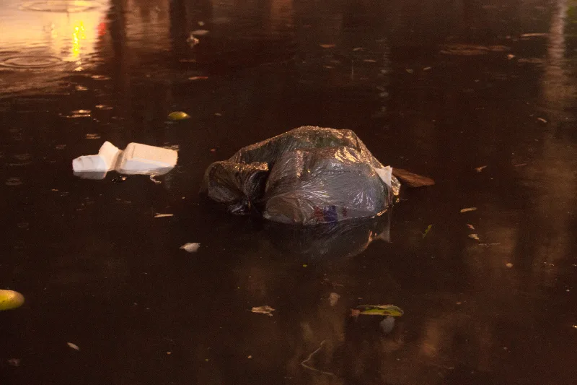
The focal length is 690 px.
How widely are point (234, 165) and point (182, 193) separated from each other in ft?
1.30

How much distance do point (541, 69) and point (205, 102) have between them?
3.46 m

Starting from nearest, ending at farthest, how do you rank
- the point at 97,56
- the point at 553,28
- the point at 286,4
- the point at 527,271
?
the point at 527,271
the point at 97,56
the point at 553,28
the point at 286,4

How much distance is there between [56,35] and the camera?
8555 mm

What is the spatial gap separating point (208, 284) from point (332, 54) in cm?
505

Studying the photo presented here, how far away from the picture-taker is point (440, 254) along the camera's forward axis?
324cm

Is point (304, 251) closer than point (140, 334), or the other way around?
point (140, 334)

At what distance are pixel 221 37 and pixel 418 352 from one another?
6.76 m

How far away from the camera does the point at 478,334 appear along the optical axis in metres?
2.64

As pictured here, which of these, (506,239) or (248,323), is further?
(506,239)

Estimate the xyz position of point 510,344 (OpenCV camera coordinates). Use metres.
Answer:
(0.83, 0.57, 2.58)

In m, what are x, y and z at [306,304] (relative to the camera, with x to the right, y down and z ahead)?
(0.07, 0.46, 2.83)

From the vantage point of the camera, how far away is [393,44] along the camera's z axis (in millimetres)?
8141

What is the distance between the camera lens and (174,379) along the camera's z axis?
2.39m

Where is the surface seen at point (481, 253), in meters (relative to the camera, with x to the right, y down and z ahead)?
(0.91, 0.29, 3.25)

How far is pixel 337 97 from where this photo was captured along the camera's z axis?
5.91 metres

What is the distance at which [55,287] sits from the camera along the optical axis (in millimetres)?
2959

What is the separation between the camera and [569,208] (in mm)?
3713

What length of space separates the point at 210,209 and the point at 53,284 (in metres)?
1.00

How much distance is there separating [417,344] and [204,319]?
0.84 m

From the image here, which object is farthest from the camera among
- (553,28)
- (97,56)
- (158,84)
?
(553,28)

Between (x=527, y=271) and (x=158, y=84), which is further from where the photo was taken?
(x=158, y=84)

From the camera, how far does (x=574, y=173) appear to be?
4191 millimetres
